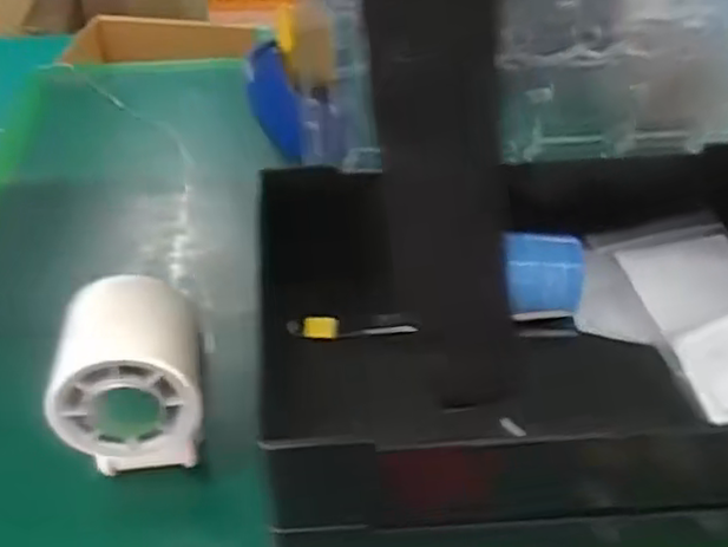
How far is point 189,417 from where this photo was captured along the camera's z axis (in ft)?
1.100

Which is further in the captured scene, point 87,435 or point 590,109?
point 590,109

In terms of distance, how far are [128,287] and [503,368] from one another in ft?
0.580

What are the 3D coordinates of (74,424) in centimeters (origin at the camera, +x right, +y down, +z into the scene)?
(-12.2, 6.4, 32.8)

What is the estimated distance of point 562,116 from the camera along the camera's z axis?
0.377 metres

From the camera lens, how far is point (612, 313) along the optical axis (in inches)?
14.67

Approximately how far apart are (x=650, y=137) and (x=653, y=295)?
0.079 metres

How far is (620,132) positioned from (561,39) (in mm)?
70

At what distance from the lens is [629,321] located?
1.206ft

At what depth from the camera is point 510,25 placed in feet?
1.080

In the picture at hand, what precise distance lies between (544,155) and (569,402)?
120 millimetres

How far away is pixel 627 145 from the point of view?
1.303 ft

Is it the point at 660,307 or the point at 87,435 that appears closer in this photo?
the point at 87,435

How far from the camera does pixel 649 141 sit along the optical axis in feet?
1.305

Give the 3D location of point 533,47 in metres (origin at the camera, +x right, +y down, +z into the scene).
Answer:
(0.072, -0.096, 0.343)

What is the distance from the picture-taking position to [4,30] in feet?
4.080

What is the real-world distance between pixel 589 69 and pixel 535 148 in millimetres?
50

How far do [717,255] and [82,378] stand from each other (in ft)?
0.981

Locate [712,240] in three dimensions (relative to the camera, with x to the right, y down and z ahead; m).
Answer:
(0.168, -0.016, 0.401)

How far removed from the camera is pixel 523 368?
374mm
